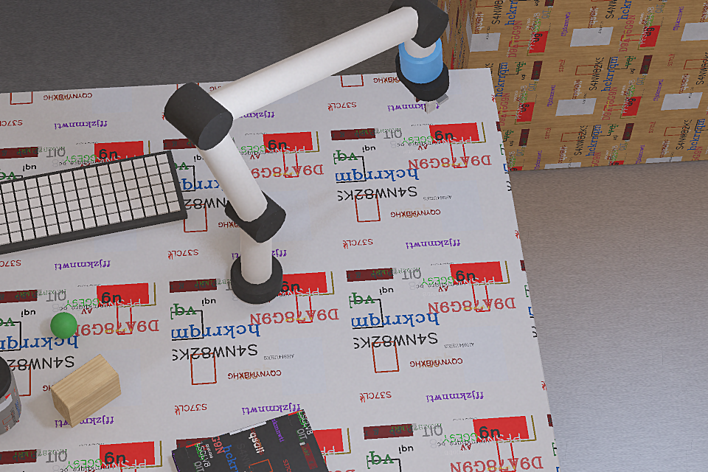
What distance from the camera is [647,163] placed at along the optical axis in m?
4.06

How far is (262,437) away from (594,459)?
4.115ft

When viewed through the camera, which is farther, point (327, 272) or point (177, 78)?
point (177, 78)

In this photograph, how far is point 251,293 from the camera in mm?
2679

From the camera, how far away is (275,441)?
2558 mm

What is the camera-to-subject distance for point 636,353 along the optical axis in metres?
3.78

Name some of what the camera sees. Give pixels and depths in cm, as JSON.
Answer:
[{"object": "block", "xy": [85, 390], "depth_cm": 254.4}]

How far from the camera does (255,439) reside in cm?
255.9

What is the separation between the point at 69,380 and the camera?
2.55 metres

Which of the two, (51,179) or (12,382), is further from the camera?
(51,179)

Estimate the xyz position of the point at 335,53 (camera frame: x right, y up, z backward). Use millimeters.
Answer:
(-25, 247, -2412)

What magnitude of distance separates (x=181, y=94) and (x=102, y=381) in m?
0.51

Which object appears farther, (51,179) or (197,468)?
(51,179)

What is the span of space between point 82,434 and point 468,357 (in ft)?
1.91

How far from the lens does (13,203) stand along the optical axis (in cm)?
277.3

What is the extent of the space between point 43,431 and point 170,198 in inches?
17.08

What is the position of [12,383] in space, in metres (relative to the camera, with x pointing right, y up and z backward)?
(-0.482, -0.208, -2.515)

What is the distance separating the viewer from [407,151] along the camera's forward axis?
2.88 metres
